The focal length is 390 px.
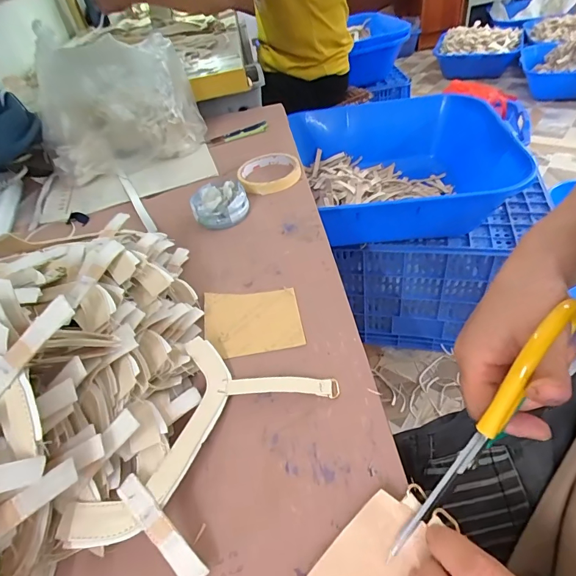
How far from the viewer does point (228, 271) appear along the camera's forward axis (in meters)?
0.426

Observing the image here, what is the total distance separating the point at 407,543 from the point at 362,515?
2.7 cm

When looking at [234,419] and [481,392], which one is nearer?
[481,392]

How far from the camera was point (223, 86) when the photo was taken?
69.5cm

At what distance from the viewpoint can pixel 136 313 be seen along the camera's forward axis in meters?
0.305

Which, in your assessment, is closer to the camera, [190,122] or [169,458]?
[169,458]

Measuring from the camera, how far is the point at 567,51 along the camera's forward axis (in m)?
2.135

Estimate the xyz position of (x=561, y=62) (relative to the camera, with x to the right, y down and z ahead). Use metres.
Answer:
(1.469, -1.213, 2.086)

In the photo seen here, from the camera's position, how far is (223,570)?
22.9 centimetres

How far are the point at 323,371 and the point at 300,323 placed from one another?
0.054 meters

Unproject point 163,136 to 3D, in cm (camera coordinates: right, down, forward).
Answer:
(-19.2, -23.2, 59.6)

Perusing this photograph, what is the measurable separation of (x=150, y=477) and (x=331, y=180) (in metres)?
0.922

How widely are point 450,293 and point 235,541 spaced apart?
34.44 inches

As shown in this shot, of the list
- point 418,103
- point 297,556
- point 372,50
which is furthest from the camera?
point 372,50

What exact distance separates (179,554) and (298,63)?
3.762ft

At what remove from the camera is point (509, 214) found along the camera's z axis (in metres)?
0.930

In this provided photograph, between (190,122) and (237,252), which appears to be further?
(190,122)

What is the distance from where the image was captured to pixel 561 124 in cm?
194.2

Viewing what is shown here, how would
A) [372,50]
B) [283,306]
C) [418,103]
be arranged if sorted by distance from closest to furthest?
[283,306]
[418,103]
[372,50]

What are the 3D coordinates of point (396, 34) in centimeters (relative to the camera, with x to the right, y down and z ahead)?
(43.0, -100.0, 152.9)

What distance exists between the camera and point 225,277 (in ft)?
1.379

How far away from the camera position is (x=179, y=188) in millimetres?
581

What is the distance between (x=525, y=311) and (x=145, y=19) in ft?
4.128
